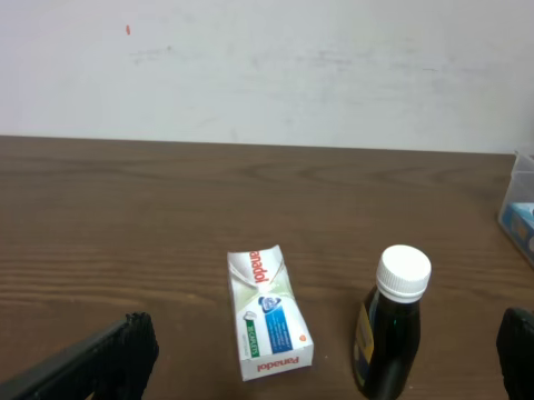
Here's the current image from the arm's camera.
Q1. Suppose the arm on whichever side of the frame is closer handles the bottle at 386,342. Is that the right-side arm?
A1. yes

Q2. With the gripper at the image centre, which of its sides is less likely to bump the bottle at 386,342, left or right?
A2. left

